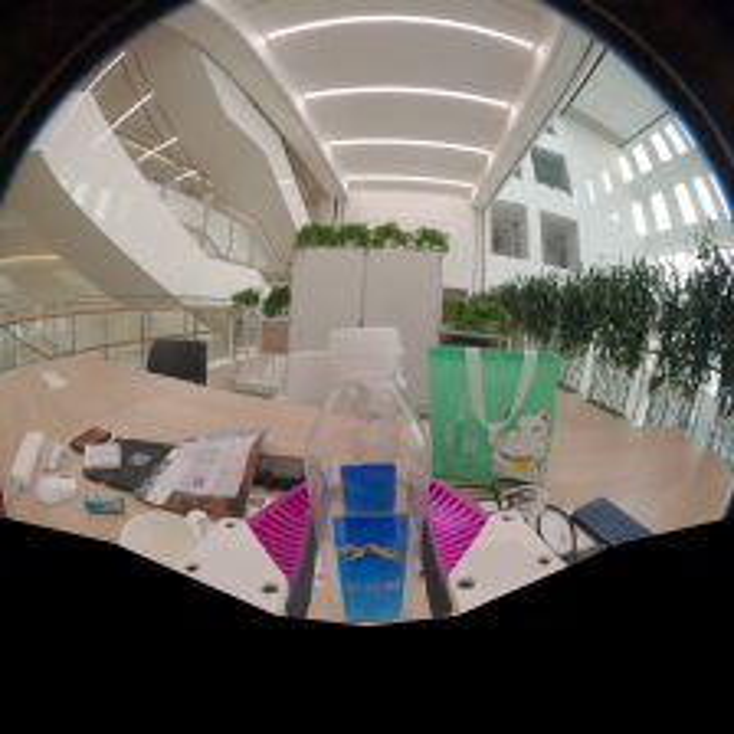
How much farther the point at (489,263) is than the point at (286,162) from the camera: five feet.
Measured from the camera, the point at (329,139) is fifteen feet away.
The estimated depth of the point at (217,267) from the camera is fourteen feet.
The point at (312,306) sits nine feet from the camera.
